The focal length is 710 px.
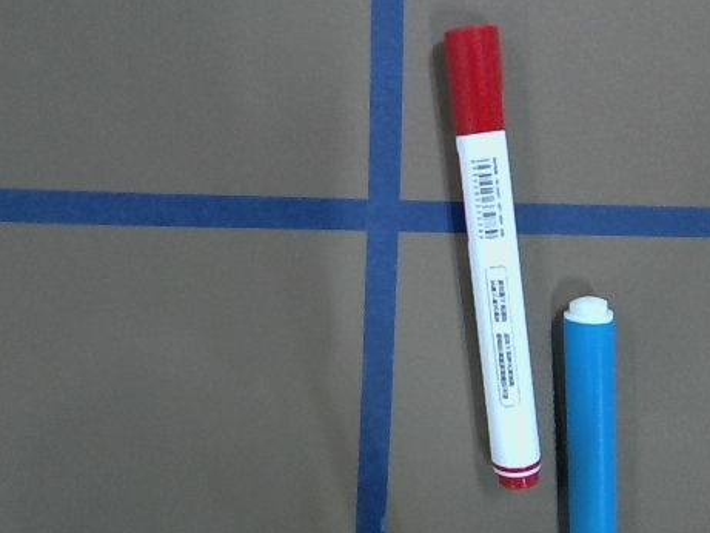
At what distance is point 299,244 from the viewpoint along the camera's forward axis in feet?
0.720

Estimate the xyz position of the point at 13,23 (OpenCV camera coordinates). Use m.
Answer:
(-0.097, -0.069, 0.203)

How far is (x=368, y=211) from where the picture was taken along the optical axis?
21.9 cm

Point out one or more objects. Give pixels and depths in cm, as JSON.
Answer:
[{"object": "red-capped white pen", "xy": [493, 259], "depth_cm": 21.1}, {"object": "blue pen", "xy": [589, 458], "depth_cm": 22.7}]

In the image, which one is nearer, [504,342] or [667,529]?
[504,342]

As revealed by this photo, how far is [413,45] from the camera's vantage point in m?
0.212

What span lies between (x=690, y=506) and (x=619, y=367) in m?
0.058

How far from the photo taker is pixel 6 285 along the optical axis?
215 millimetres

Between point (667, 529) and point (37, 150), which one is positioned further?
point (667, 529)

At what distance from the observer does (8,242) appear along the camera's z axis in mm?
213

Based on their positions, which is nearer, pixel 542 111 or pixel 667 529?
pixel 542 111

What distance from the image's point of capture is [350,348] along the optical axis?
226 mm

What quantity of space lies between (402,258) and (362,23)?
0.236 ft

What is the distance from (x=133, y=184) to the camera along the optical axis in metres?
0.213

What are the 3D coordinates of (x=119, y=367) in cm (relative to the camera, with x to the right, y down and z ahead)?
(-7.2, 3.1, 22.2)

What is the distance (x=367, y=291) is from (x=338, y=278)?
0.010 metres

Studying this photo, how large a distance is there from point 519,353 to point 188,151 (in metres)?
0.117

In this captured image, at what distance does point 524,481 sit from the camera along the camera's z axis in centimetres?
22.4
